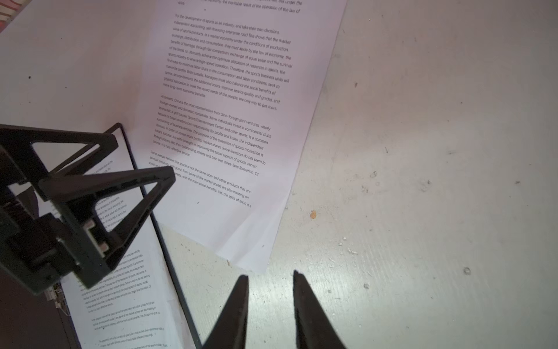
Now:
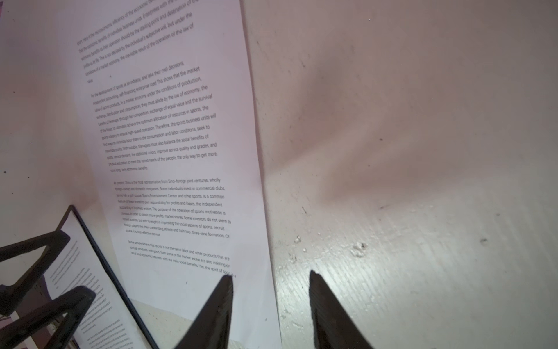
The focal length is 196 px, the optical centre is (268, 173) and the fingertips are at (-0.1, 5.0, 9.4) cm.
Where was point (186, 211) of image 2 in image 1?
[226, 143]
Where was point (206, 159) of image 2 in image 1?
[265, 110]
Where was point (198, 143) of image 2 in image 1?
[264, 95]
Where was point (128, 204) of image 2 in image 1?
[167, 119]
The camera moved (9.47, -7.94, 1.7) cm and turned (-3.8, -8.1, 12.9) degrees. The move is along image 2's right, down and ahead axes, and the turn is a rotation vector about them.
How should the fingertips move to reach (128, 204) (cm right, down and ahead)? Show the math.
Same point in image 1: (167, 119)
Lens distortion: small
Corrected for the turn = (167, 119) rotated by (3.8, 8.1, -12.9) degrees = (188, 129)
Parallax in y = 129 - 204 = -75 px
Pixels from centre = 129 - 173 = -44 px
Depth = (focal length * move down - pixels from centre * move ahead) / parallax = (196 * (-7.94) - (-44) * 1.7) / (-75) = (-1556.24 - (-74.8)) / (-75) = -1481.44 / (-75) = 19.8 cm
Right of the camera: about -14.2 cm
Down from the camera: about 2.9 cm
Offset = (right, down, depth) - fingertips = (-14.2, 2.9, 19.8) - (-0.1, 5.0, 9.4) = (-14.1, -2.1, 10.4) cm
Between the fingers? no
